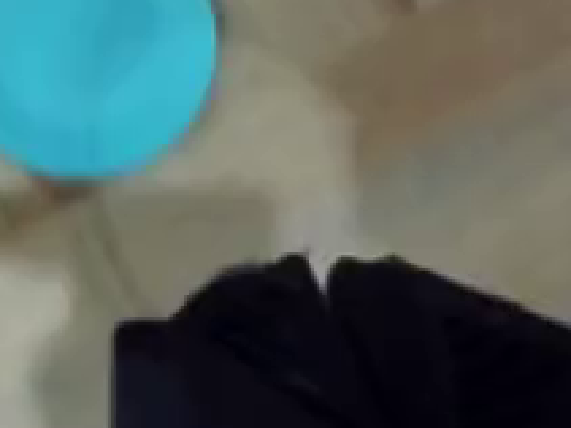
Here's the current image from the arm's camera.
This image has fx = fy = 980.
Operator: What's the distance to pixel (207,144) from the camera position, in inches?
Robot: 16.7
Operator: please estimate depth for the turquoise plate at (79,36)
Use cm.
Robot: 41.0
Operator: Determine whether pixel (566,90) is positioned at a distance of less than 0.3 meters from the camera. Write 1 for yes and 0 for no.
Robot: 0
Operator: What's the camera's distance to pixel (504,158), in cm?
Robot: 45.5
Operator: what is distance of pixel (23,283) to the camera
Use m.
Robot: 0.400
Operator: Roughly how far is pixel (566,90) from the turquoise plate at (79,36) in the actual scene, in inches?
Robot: 8.5
